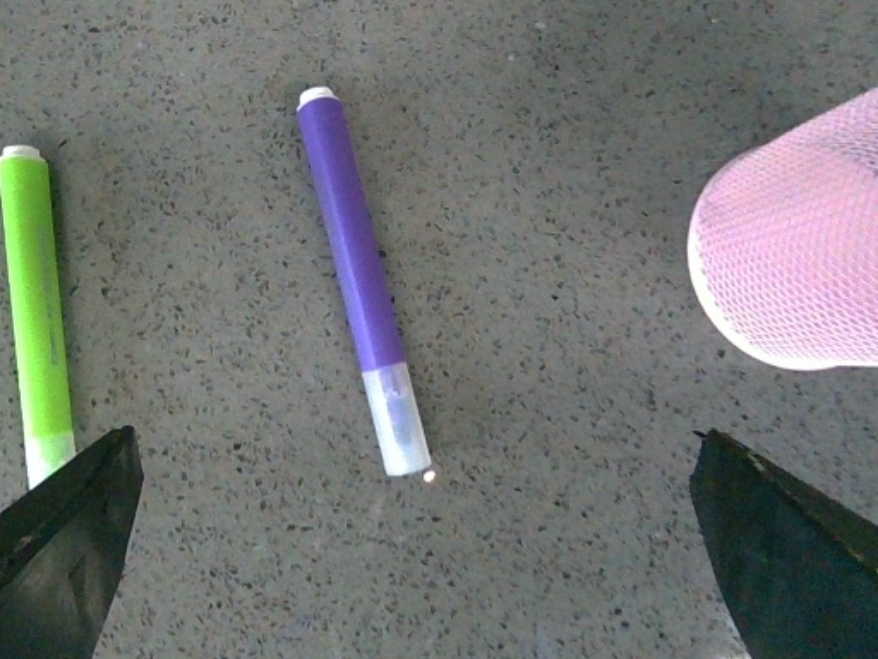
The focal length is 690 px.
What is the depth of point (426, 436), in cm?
22.9
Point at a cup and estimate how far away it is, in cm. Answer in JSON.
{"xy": [813, 253], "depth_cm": 18.0}
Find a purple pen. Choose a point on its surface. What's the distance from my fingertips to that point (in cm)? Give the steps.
Where the fingertips would meet: pixel (407, 458), depth: about 10.2 cm
Purple pen: pixel (355, 289), depth: about 22.4 cm
Ahead = object depth - fingertip depth = 22.4 - 10.2 = 12.2 cm
Right of the fingertips: about -0.6 cm
Down from the fingertips: about -2.9 cm
Straight-line distance = sqrt(ahead^2 + right^2 + down^2) = sqrt(12.2^2 + (-0.6)^2 + (-2.9)^2) = 12.6 cm
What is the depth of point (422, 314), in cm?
23.4
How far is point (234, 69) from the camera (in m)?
0.24
